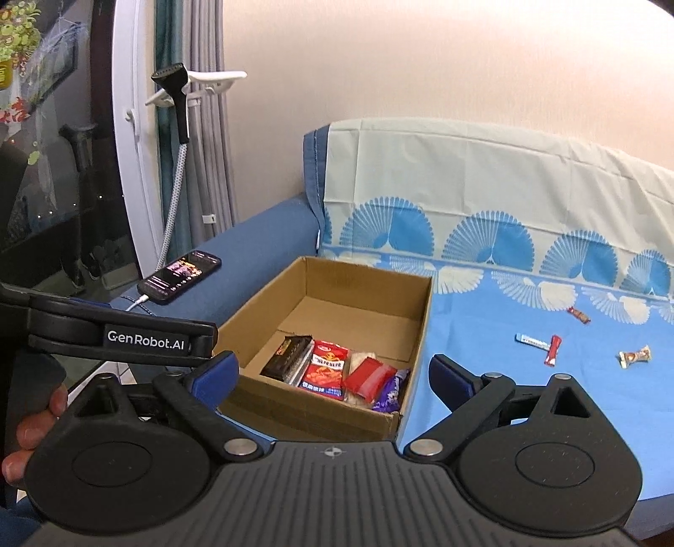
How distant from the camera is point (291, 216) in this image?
85.4cm

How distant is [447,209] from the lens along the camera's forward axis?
2.671 feet

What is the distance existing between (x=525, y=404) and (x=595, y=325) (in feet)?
2.604

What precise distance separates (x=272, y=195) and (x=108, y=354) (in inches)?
46.05

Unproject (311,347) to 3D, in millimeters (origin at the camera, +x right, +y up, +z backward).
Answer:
(-40, -114, -535)

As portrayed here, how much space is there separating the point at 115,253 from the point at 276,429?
1256 mm

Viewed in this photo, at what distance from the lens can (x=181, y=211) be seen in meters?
0.973

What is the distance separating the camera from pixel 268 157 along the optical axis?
1133 mm

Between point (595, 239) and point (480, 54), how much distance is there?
25.78 inches

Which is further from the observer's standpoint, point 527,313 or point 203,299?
point 527,313

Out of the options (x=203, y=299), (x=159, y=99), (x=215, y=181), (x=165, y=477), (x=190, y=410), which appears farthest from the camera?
(x=215, y=181)

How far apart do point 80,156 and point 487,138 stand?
1625mm

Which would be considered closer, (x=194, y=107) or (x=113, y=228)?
(x=194, y=107)

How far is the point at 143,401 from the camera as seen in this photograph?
0.078 metres

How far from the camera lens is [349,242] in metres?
0.922

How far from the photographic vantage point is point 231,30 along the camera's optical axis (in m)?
0.920

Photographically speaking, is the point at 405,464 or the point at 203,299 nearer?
the point at 405,464

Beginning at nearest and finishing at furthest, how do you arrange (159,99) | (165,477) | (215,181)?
1. (165,477)
2. (159,99)
3. (215,181)

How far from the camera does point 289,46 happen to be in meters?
0.898

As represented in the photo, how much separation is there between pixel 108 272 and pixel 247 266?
1.132 meters

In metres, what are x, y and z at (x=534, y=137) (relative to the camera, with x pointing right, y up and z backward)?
(0.554, 0.398, -0.678)

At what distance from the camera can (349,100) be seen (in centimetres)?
93.5

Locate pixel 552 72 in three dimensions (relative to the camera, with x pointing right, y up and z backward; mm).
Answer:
(683, 655, -642)
